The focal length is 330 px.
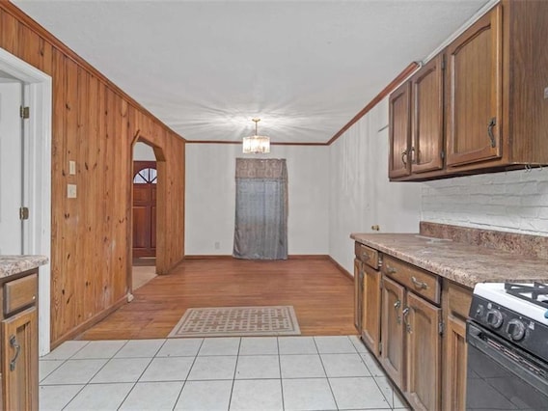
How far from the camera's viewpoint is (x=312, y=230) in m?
6.58

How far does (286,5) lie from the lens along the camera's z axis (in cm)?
196

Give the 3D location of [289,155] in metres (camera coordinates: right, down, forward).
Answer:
(0.32, -0.99, 6.50)

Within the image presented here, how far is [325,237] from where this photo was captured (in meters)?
6.58

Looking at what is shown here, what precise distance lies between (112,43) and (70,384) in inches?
93.3

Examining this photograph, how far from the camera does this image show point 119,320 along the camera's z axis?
3176mm

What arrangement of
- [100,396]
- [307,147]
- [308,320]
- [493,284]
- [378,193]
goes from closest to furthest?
[493,284] < [100,396] < [308,320] < [378,193] < [307,147]

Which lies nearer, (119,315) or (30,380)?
(30,380)

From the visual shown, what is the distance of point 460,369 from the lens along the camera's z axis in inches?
48.5

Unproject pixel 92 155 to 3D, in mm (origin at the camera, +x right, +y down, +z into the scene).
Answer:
(-1677, -459, 3040)

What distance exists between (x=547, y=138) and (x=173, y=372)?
248 cm

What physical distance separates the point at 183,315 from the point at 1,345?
7.33ft

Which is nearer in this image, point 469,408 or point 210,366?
point 469,408

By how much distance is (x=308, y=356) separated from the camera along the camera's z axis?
2423mm

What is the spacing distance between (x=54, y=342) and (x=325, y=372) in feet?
6.67

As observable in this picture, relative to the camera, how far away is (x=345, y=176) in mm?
5268

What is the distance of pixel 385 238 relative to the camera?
2362 millimetres

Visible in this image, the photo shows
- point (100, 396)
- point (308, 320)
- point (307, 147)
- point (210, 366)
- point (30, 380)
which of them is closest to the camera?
point (30, 380)

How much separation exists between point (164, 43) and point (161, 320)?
245cm

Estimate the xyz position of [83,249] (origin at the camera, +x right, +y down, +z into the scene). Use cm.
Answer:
(-168, 39, 291)

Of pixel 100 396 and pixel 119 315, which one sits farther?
pixel 119 315

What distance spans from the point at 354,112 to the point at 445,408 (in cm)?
358

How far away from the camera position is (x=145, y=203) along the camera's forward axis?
689 centimetres
